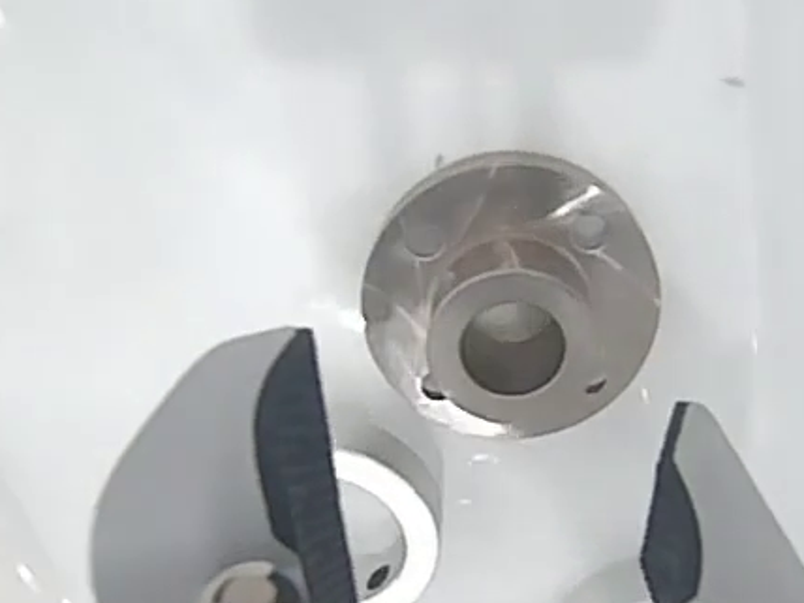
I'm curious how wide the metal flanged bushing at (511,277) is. about 6 centimeters
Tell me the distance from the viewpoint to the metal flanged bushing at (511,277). about 15 centimeters
